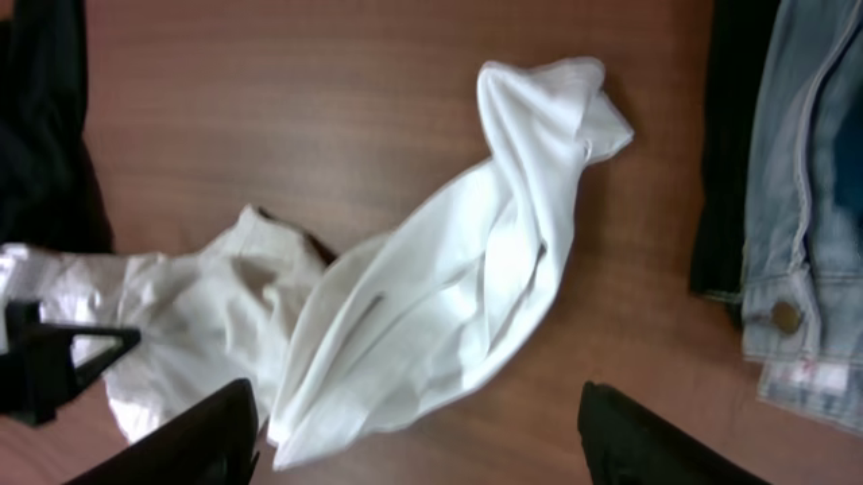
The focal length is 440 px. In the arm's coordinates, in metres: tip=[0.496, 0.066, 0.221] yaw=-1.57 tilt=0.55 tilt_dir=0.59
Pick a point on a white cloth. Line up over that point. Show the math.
White cloth: pixel (426, 305)
Where the gripper would land: (528, 301)
Offset right in the picture: about -0.073 m
Offset up in the picture: about -0.007 m
Picture right, in the arm's axes = (cos(yaw), sin(yaw)) = (cos(-1.57), sin(-1.57)) = (0.001, -1.000)
Picture up, in the arm's axes = (-sin(yaw), cos(yaw)) = (1.000, 0.001)
Move = offset right * picture right + offset up * picture up = -0.073 * (0.001, -1.000) + (-0.007) * (1.000, 0.001) = (-0.007, 0.073) m
Goal = tip + move = (0.496, 0.066) + (-0.007, 0.073) = (0.489, 0.139) m
Distance to move = sqrt((-0.007)^2 + 0.073^2) = 0.073 m
Lined up to begin with (within 0.02 m)? 0.073 >= 0.02, so no
